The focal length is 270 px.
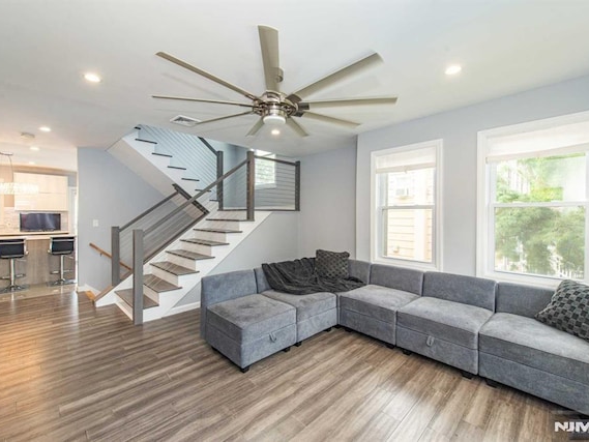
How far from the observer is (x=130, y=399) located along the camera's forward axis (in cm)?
213

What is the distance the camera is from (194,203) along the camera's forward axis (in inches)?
215

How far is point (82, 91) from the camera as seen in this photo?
2.72 meters

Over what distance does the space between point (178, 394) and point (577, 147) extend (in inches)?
166

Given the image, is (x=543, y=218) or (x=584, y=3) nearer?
(x=584, y=3)

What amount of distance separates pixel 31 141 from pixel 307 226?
16.8 feet

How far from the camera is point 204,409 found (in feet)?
6.70

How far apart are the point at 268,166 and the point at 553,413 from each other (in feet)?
18.1

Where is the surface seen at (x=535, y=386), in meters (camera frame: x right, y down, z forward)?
(1.85, 1.27, 2.18)

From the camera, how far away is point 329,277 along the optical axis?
408 cm

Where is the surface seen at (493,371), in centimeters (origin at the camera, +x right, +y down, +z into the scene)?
(167, 127, 238)

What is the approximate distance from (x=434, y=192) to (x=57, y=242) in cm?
696

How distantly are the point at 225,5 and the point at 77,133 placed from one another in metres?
3.85

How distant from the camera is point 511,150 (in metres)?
3.08

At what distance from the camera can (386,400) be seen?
2208mm

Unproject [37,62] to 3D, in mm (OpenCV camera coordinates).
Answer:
(-2107, -1298, 2179)

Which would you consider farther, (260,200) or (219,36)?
(260,200)

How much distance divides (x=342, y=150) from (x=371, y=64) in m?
3.54

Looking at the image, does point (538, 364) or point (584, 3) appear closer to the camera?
point (584, 3)

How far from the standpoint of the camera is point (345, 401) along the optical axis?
2.18 m

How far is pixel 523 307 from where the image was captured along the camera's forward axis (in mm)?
2796

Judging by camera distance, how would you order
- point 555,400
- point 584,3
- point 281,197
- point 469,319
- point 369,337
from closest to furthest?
point 584,3 < point 555,400 < point 469,319 < point 369,337 < point 281,197

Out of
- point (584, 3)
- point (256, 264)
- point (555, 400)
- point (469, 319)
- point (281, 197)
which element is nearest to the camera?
point (584, 3)
